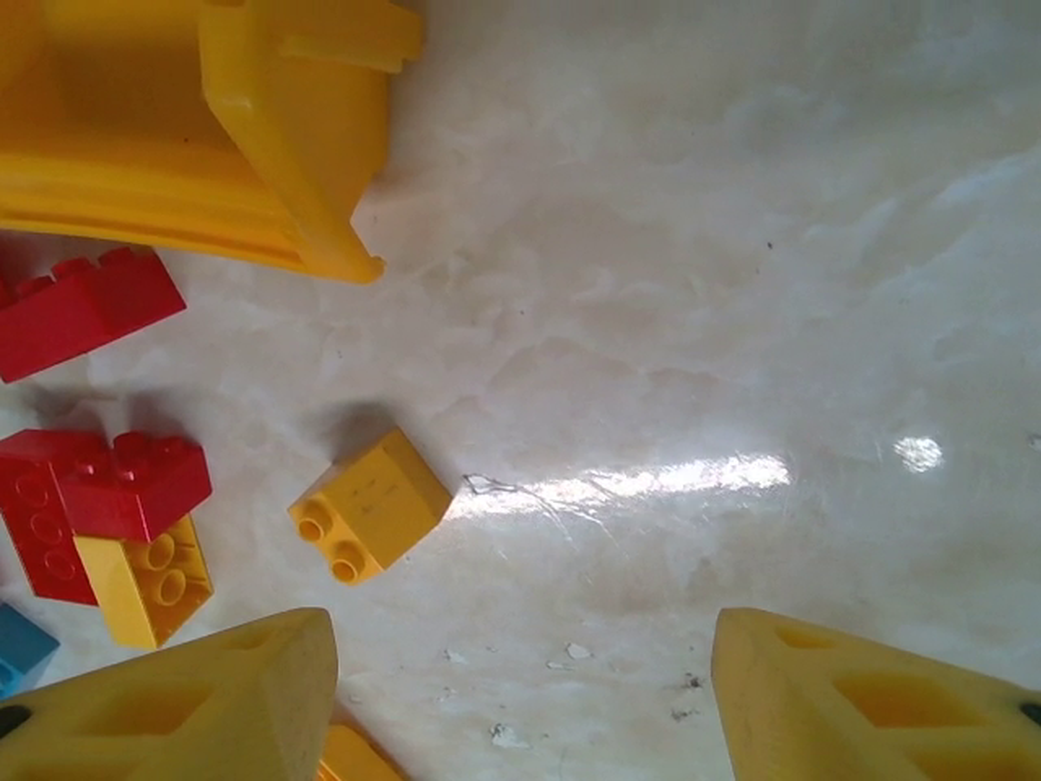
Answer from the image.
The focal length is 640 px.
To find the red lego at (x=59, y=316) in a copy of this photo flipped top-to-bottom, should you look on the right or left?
left
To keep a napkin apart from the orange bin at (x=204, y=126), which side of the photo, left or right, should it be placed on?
right
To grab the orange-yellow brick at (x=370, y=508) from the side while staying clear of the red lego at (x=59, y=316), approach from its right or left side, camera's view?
right
